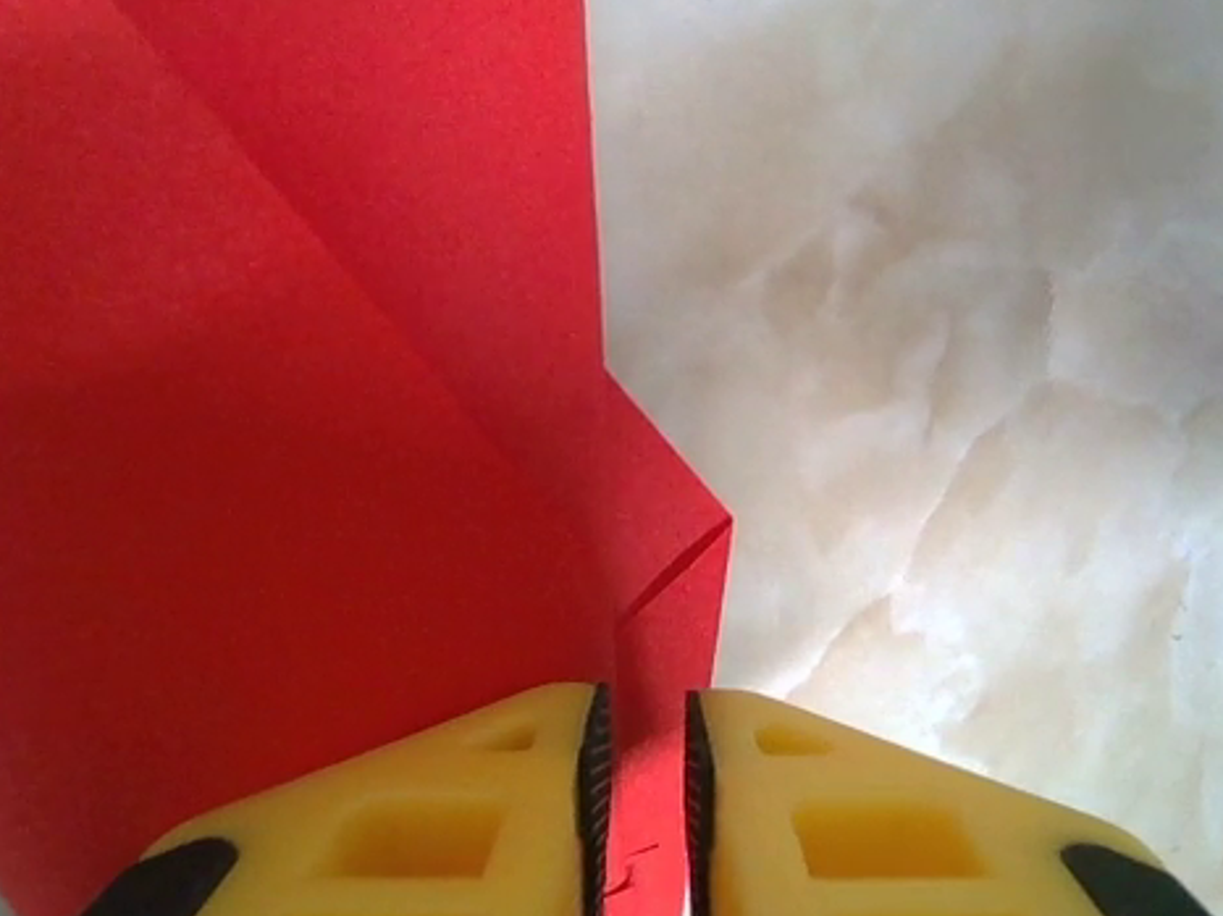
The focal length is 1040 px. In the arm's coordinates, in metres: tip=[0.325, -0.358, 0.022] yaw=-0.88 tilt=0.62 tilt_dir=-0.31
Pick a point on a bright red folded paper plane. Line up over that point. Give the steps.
Bright red folded paper plane: at (213, 376)
Going straight down, the gripper lands at: (625, 717)
Gap right in the picture ≈ -0.035 m
Gap up in the picture ≈ 0.035 m
Picture right, in the arm's axes = (cos(yaw), sin(yaw)) = (cos(-0.88), sin(-0.88)) = (0.637, -0.771)
Picture up, in the arm's axes = (-sin(yaw), cos(yaw)) = (0.771, 0.637)
Move = gap right × picture right + gap up × picture up = -0.035 × (0.637, -0.771) + 0.035 × (0.771, 0.637) = (0.005, 0.049) m
New position = tip + move = (0.325, -0.358) + (0.005, 0.049) = (0.330, -0.309) m
Distance to move = √(0.005² + 0.049²) = 0.049 m
Already lined up (within 0.02 m)? 0.049 ≥ 0.02, so no
